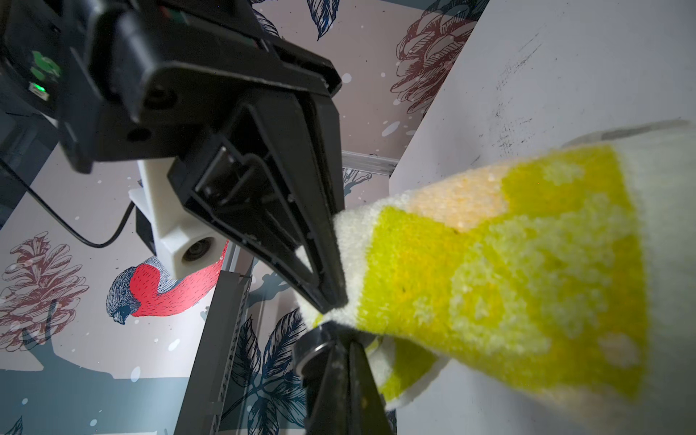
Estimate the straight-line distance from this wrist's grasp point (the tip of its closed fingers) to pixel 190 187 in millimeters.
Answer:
86

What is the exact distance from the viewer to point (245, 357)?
21.63 inches

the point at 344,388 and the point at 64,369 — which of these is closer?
the point at 344,388

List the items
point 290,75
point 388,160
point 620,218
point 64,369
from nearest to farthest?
point 620,218, point 290,75, point 64,369, point 388,160

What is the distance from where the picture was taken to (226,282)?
0.462m

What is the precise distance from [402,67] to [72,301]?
0.879m

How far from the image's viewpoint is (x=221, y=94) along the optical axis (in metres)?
0.069

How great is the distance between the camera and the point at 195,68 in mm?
59

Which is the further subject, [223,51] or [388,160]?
[388,160]

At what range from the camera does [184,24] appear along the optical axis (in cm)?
6.0

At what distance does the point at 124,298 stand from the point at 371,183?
700 millimetres

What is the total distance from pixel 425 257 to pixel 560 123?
0.270 meters

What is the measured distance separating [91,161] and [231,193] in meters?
0.042

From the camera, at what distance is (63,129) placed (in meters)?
0.074

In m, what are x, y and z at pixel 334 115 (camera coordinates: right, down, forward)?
(-0.005, -0.039, 0.104)

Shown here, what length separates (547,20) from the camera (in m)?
0.274

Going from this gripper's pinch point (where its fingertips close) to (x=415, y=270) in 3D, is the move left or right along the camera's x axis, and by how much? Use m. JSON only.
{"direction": "right", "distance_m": 0.022}

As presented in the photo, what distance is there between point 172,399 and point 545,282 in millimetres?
688

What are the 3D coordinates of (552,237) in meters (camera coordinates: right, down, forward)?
(0.051, 0.006, 0.061)

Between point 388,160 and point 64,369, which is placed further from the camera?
point 388,160

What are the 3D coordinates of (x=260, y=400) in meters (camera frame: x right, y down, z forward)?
(-0.184, 0.375, 0.521)

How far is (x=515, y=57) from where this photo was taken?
31.5cm

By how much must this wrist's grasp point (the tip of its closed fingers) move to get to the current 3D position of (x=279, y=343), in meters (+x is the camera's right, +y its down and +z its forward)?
(-0.157, 0.236, 0.478)

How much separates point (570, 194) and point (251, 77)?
0.090m

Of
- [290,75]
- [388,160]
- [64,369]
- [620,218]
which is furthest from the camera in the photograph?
[388,160]

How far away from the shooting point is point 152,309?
560 millimetres

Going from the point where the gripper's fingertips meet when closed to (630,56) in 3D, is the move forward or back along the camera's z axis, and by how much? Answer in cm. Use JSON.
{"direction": "forward", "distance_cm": 9.8}
